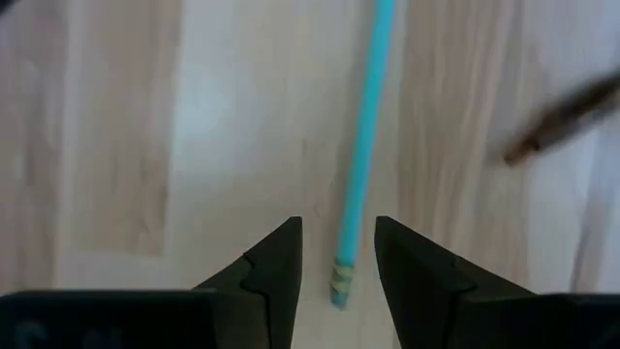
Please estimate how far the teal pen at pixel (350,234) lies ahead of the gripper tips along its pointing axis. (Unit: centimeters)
about 1.6 centimeters
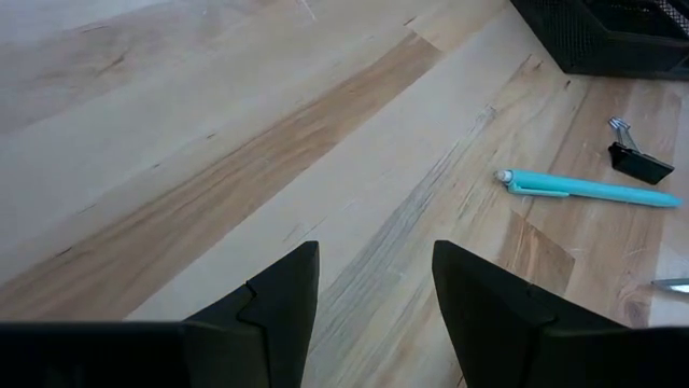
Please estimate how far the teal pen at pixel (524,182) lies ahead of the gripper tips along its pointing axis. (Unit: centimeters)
about 8.8 centimeters
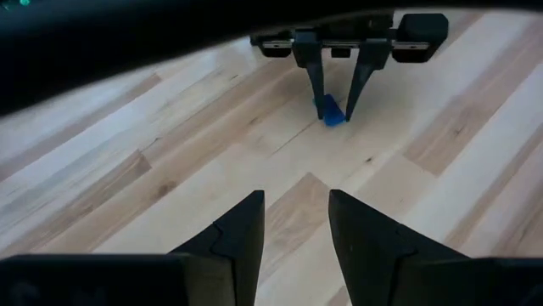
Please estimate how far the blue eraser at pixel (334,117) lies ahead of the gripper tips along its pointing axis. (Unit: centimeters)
about 20.1 centimeters
